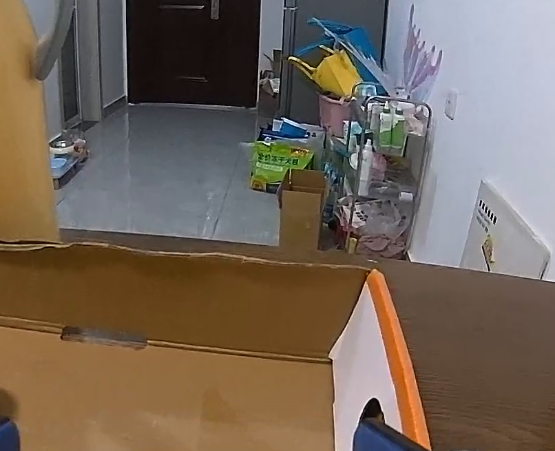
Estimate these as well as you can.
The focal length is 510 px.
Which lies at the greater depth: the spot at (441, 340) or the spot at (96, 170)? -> spot at (96, 170)
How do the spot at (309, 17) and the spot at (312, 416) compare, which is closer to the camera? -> spot at (312, 416)
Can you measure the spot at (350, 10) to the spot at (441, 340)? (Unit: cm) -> 262
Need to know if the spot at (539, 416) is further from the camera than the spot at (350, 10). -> No
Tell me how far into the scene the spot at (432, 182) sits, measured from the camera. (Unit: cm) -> 181
